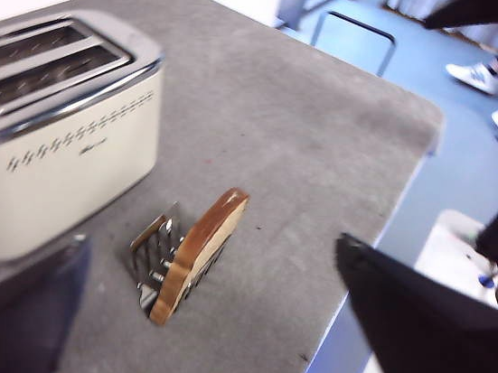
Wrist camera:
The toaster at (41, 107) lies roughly 27.7 cm from the fingertips.
